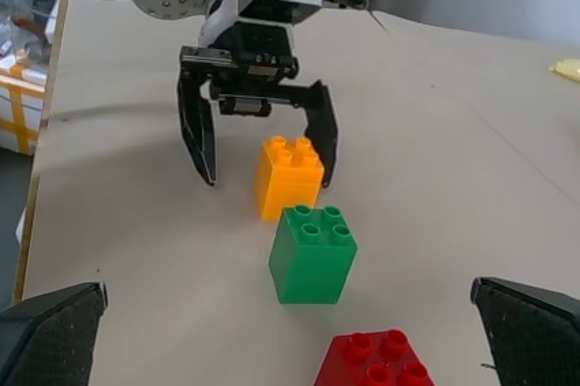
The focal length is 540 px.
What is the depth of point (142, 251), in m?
0.280
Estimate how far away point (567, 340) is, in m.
0.074
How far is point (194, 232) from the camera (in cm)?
30.0
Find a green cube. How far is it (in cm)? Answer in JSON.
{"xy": [313, 247], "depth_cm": 25.1}
